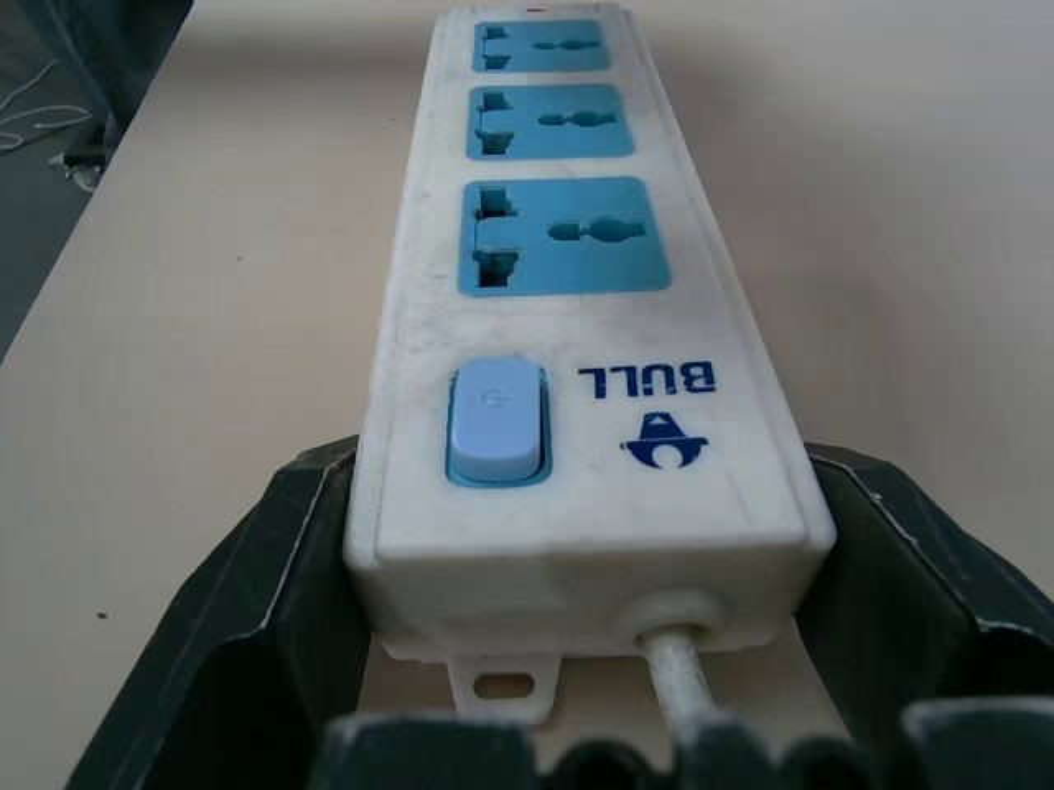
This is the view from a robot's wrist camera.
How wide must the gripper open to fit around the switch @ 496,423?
I'd put it at 1.1 cm.
